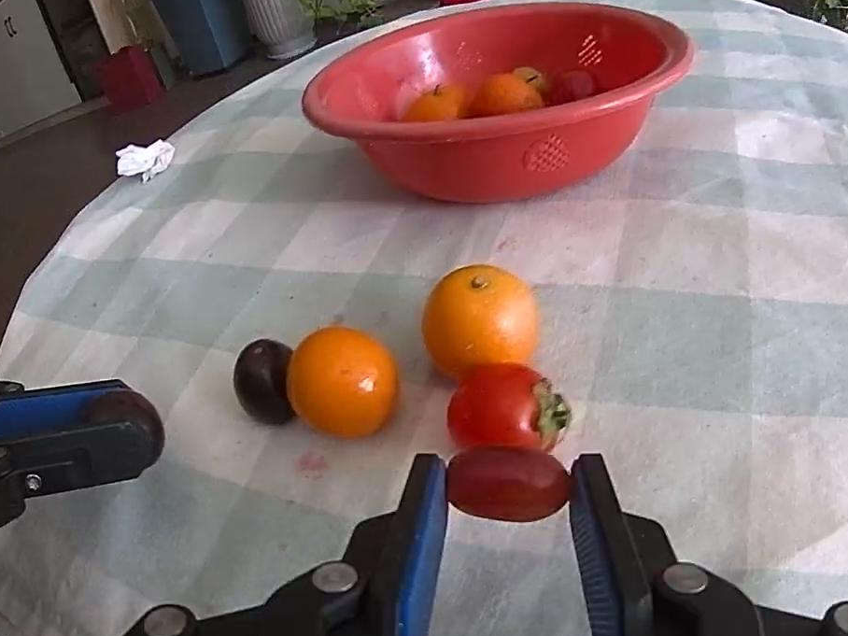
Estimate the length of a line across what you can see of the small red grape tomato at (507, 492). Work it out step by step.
Actual span ≈ 1.6 cm
Endpoints: (506, 522), (510, 447)
Span in pixels = √((510 - 506)² + (522 - 447)²) = 75 px
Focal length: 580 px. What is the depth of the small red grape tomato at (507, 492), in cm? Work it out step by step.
Distance = focal length × actual span / span in pixels = 580 × 1.6 / 75 = 12.4 cm
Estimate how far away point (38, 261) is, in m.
1.441
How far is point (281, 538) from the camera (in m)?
0.162
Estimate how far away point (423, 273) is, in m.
0.241
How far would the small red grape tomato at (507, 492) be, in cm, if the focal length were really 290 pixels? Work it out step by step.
Distance = focal length × actual span / span in pixels = 290 × 1.6 / 75 = 6.2 cm
